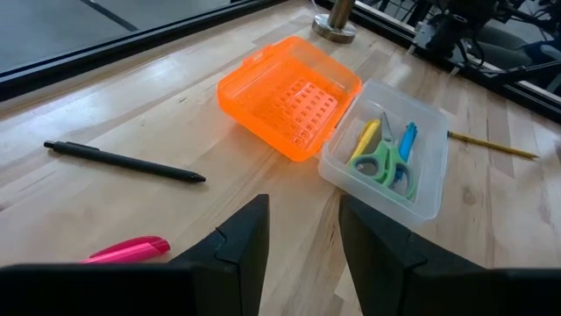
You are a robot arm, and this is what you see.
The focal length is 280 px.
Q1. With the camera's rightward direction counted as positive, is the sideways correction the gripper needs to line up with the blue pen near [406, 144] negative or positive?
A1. positive

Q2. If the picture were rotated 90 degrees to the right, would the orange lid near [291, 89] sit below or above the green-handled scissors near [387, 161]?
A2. above

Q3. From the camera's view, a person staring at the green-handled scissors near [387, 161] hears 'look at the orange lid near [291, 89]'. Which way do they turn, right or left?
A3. left

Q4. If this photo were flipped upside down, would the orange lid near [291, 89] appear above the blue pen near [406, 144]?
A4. no

